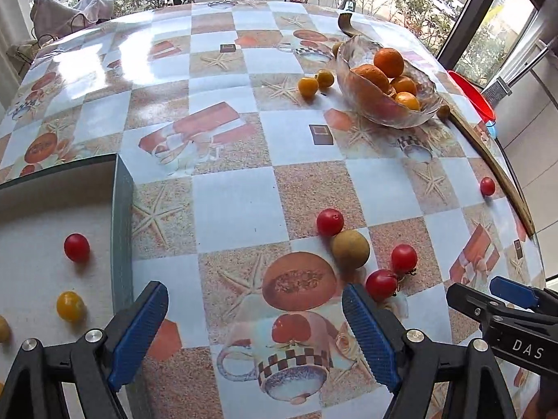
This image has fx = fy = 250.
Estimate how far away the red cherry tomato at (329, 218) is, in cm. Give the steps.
Real size: about 1.9 cm
Edge pixels: (328, 208), (331, 235)
Size in the image = sqrt((331 - 328)^2 + (235 - 208)^2) = 27 px
Distance = focal length * real size / size in the image = 250 * 1.9 / 27 = 17.6 cm
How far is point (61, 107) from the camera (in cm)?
22.4
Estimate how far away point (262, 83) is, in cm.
24.5
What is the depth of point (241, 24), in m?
0.305
